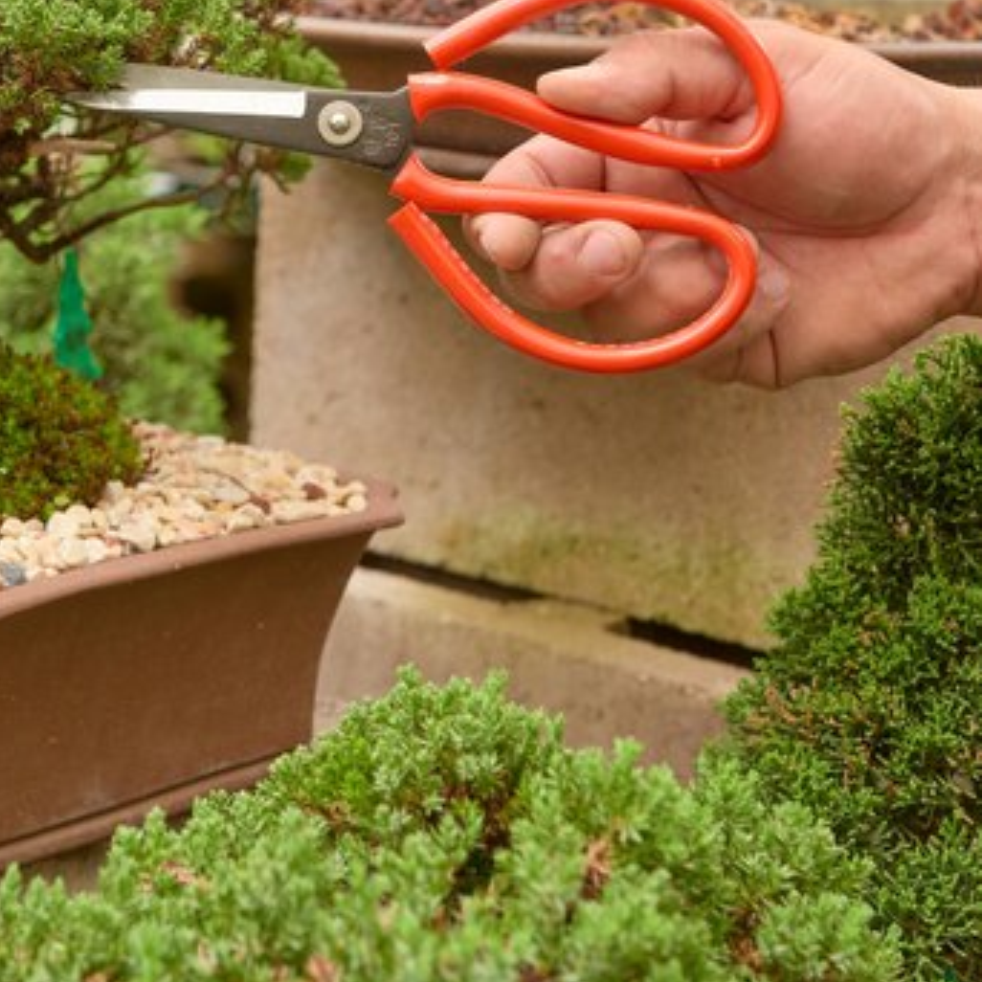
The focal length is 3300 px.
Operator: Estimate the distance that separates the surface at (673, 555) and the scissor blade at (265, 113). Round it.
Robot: roughly 32 cm
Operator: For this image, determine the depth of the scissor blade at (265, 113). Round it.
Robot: roughly 86 cm
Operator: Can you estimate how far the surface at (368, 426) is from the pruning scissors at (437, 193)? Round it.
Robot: roughly 35 cm
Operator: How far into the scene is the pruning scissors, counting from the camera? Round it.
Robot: roughly 87 cm
